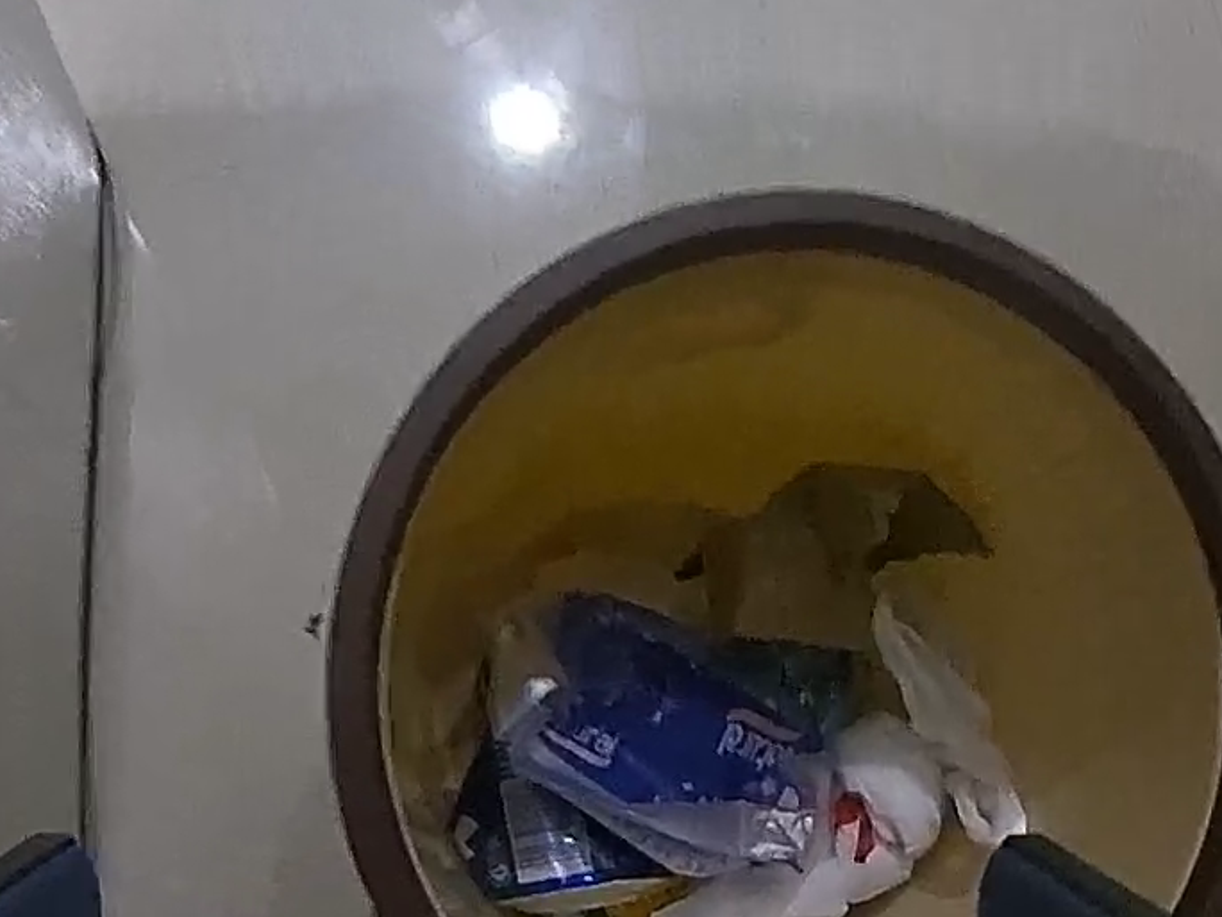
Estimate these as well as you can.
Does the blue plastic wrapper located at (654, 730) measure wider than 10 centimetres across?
no
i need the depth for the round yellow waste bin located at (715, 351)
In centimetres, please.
around 39.4 centimetres
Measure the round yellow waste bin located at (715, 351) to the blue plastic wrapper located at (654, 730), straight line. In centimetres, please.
around 13.3 centimetres
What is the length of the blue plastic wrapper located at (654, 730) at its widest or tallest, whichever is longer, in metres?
around 0.121 metres
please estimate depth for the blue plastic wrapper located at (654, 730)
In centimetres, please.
around 44.8 centimetres
